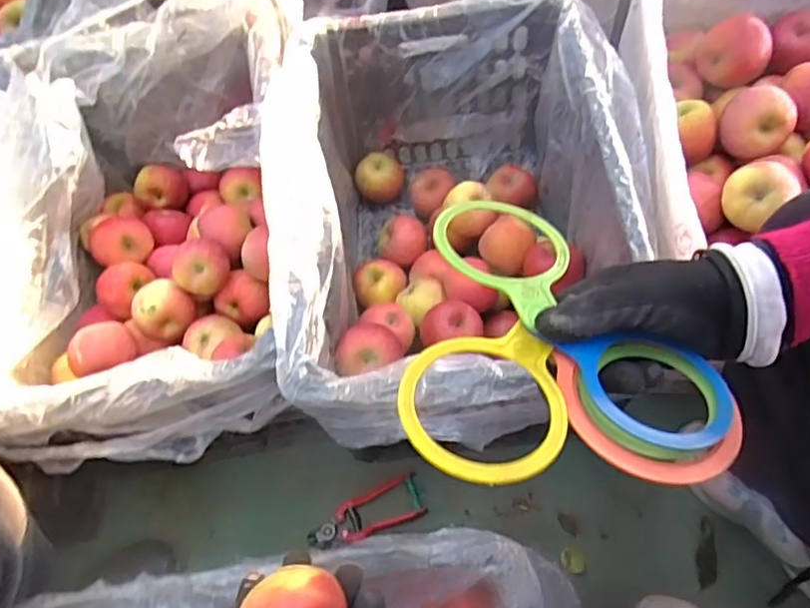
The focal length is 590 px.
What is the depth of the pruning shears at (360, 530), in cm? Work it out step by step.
Opposite edges: (308, 543), (421, 492)
Physical size across the line of sight ≈ 16.0 cm
Size in the image = √((421 − 308)² + (543 − 492)²) = 124 px
Depth = focal length × physical size / size in the image = 590 × 16.0 / 124 = 76.1 cm
